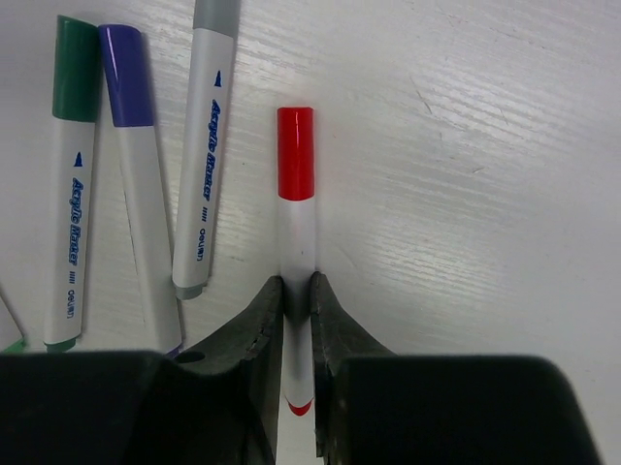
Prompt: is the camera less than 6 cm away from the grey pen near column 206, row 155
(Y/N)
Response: N

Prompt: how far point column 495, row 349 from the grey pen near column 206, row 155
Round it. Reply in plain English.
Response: Around 14 cm.

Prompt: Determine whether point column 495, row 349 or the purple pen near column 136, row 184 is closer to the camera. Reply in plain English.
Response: It looks like the purple pen near column 136, row 184 is nearer.

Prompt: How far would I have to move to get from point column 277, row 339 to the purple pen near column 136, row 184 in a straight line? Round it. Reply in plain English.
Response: About 7 cm, straight-line.

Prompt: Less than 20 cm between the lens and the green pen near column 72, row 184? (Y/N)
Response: Y

